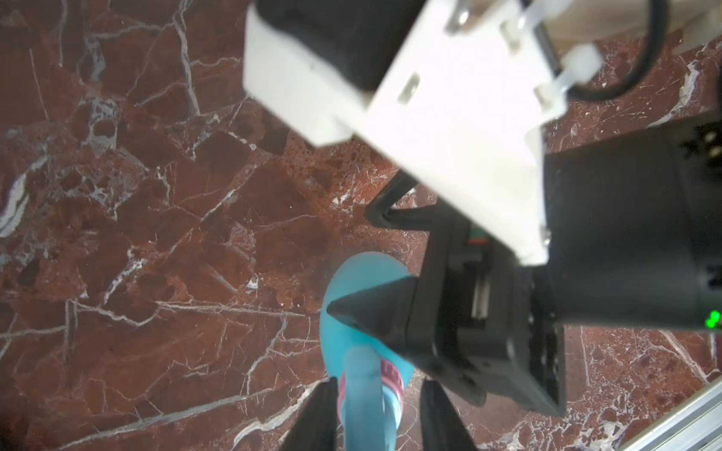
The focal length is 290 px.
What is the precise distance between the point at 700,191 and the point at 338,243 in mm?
237

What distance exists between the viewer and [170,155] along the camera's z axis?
274 mm

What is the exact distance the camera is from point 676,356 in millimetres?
273

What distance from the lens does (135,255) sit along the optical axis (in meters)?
0.278

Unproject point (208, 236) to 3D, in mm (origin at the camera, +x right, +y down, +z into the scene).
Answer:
(-142, 10, 276)

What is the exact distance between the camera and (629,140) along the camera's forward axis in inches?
2.95

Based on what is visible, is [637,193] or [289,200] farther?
[289,200]

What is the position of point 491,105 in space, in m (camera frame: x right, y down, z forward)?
(0.031, -0.027, 0.067)

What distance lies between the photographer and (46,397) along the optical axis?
0.931 ft

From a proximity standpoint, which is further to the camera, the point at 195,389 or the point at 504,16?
the point at 195,389

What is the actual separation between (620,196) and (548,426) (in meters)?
0.316

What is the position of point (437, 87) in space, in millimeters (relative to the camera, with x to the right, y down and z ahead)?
(17, -28, 62)

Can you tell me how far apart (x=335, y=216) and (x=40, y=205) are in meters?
0.267

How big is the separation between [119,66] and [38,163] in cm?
11.0

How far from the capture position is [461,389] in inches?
3.79

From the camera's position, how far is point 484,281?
7.8 centimetres

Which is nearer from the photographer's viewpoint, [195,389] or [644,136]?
[644,136]

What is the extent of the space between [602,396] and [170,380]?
1.418 feet

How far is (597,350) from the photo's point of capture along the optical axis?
10.79 inches

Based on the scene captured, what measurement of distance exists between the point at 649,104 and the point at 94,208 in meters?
0.534

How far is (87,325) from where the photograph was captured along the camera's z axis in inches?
11.06
